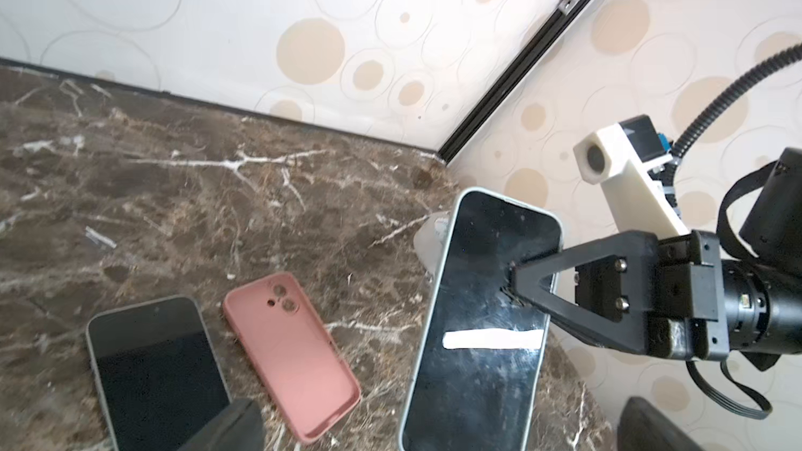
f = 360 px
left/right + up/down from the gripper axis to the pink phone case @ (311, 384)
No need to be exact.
12 cm to the left, then 20 cm down
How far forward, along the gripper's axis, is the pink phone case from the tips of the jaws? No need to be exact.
roughly 18 cm
